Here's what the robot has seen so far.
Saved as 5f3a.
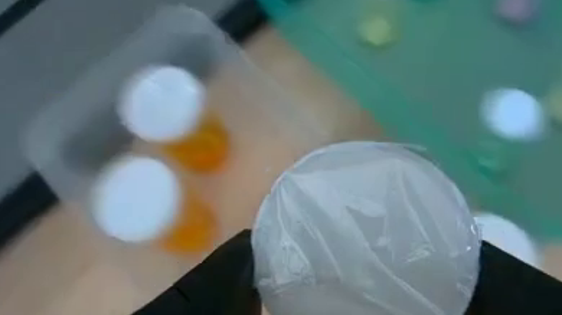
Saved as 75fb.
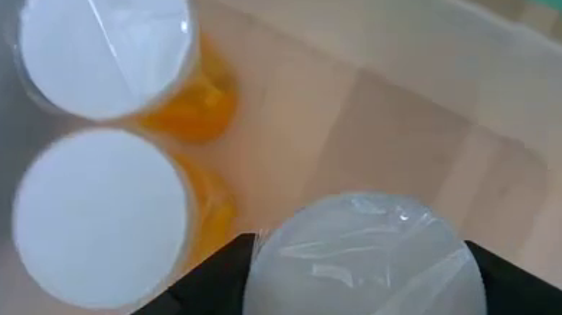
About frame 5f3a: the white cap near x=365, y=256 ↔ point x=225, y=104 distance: 10.2 inches
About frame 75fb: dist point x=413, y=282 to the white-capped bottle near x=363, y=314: 0.4 inches
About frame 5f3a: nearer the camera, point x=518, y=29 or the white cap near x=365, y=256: The white cap near x=365, y=256
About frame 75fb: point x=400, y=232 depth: 3.1 inches
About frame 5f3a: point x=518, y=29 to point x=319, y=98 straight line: 6.0 inches
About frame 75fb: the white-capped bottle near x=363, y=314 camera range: 3.0 inches
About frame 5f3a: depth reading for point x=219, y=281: 3.2 inches
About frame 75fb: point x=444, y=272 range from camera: 3.0 inches
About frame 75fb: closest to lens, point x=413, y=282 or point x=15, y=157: Point x=413, y=282
